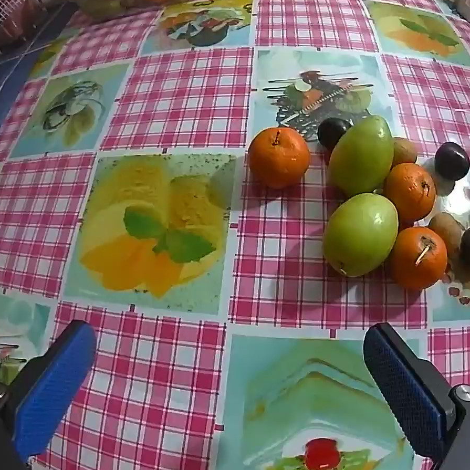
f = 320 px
Query: From where this photo was taken, how far away is the green apple at pixel column 359, row 233?
A: 5.4 cm
B: 3.1 cm
C: 9.2 cm
D: 15.9 cm
Result: D
Query: To grasp the orange at pixel column 278, row 153, what opening width is needed?
A: 3.9 cm
B: 6.6 cm
Result: A
